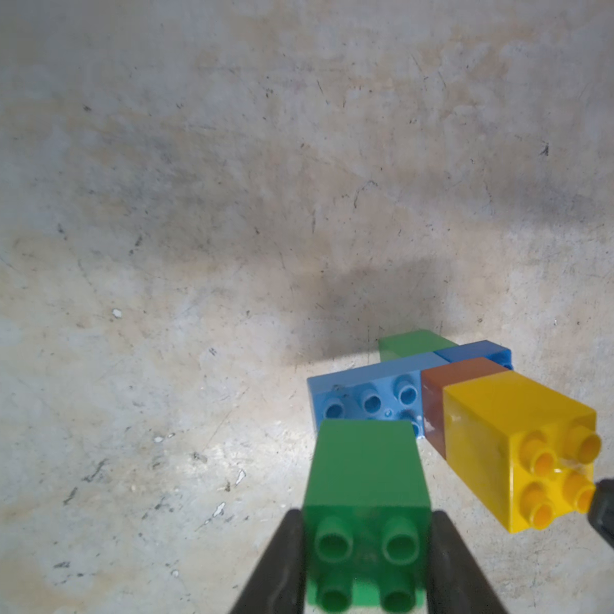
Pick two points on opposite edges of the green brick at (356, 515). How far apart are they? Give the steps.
Real size ≈ 2.9 cm
Opposite edges: (303, 515), (430, 515)
Size in pixels = 430 − 303 = 127 px
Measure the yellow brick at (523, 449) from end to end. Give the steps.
Real size ≈ 4.9 cm
Opposite edges: (512, 371), (534, 526)
Size in pixels = √((534 − 512)² + (526 − 371)²) = 157 px
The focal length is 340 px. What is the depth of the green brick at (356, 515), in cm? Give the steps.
Depth = focal length × real size ÷ size in pixels = 340 × 2.9 ÷ 127 = 7.8 cm
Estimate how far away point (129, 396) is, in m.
0.172
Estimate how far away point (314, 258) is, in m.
0.184
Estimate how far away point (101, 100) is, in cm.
14.6
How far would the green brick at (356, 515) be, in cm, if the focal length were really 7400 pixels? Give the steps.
Depth = focal length × real size ÷ size in pixels = 7400 × 2.9 ÷ 127 = 169.0 cm
